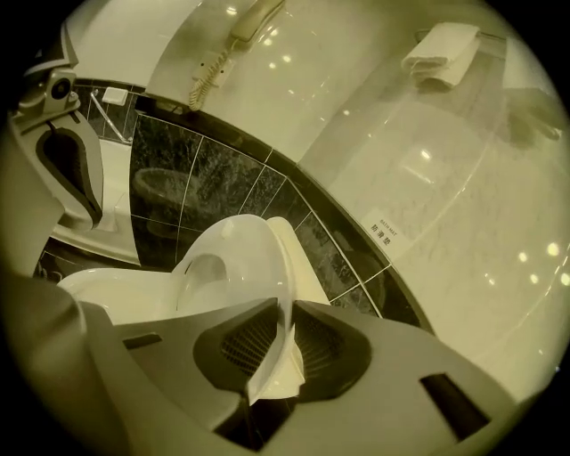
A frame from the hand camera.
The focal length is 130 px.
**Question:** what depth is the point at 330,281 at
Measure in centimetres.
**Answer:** About 28.8 cm.

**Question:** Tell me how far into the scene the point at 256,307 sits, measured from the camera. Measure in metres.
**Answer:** The camera is 0.085 m from the point at 256,307.

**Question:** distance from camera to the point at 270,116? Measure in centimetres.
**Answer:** About 34.5 cm from the camera.

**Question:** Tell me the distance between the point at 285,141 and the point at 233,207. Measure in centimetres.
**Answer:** I'd say 33.9 cm.

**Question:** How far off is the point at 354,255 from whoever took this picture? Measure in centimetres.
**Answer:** Roughly 26.0 cm from the viewpoint.

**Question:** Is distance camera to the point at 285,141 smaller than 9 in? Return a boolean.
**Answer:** False

